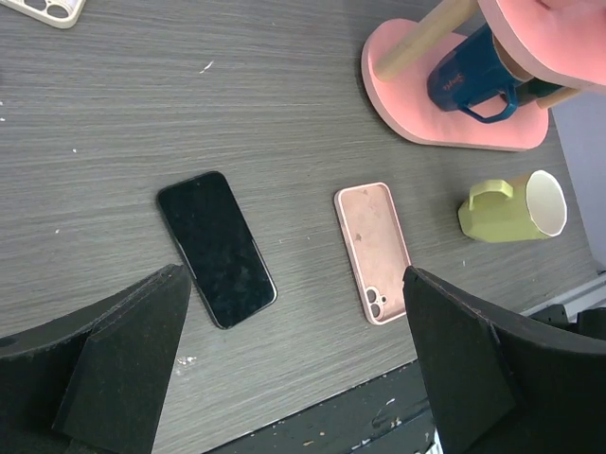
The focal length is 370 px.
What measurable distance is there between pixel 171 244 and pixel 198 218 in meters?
0.035

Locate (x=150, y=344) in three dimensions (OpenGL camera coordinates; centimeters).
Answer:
(-4.5, -3.4, -10.9)

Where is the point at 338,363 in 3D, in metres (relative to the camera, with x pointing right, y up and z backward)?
(0.038, -0.148, -0.407)

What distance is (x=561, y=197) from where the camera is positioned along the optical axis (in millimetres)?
465

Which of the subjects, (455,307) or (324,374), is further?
(324,374)

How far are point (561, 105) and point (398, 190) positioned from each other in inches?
19.05

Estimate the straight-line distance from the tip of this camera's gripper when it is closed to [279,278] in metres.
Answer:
0.247

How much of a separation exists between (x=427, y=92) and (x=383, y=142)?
0.098 metres

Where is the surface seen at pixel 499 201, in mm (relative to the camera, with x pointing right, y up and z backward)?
(241, 34, -456)

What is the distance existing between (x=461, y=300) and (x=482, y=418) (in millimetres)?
30

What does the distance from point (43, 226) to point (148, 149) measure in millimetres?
111

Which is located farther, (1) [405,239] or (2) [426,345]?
(1) [405,239]

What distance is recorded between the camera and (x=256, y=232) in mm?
389

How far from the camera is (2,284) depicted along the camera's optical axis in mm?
285

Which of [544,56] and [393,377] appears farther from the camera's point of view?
[393,377]

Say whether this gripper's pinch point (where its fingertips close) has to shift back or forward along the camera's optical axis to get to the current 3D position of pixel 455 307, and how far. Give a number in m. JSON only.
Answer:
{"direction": "back", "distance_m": 0.050}

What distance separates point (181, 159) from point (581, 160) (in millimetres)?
742

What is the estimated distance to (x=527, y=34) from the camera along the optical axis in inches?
13.24

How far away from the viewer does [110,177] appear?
13.10 inches

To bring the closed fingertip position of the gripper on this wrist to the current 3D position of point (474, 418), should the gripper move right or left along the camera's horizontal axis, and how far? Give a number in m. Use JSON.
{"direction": "right", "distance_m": 0.045}

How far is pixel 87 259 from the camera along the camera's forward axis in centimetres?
31.4

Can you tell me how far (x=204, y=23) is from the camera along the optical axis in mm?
402

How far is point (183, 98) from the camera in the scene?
376 millimetres

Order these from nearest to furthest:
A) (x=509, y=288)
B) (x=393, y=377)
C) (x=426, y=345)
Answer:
(x=426, y=345) < (x=393, y=377) < (x=509, y=288)

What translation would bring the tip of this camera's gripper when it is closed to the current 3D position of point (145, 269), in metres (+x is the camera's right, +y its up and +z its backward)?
(-0.139, -0.018, -0.184)

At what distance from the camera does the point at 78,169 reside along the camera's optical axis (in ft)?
1.055

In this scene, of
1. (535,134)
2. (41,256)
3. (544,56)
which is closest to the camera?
(41,256)
